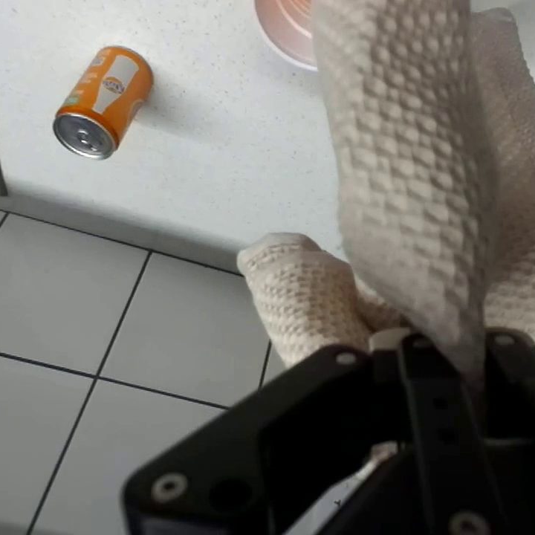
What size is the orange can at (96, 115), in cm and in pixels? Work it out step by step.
Physical span ≈ 11.5 cm
Opposite edges: (73, 151), (137, 54)
Span in pixels = √((137 - 73)² + (151 - 54)²) = 116 px
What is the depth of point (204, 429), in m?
0.100
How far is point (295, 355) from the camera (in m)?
0.161
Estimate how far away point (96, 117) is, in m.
0.478
